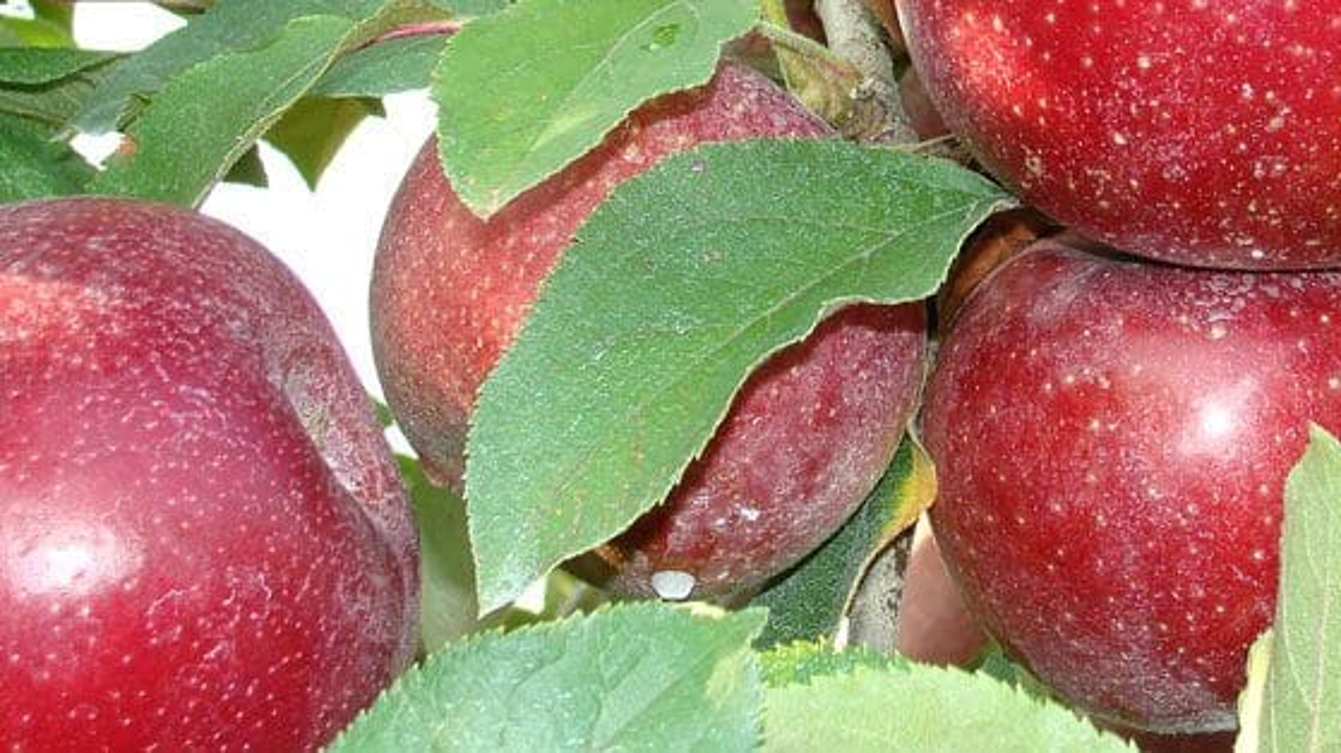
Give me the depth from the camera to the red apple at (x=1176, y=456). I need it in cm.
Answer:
About 41.8 centimetres.
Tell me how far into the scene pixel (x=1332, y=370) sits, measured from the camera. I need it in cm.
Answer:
It's 41.9 centimetres away.
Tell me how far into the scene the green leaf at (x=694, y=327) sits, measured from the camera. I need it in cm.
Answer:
39.9 centimetres, roughly.
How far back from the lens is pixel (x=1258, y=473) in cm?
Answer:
41.6 centimetres.
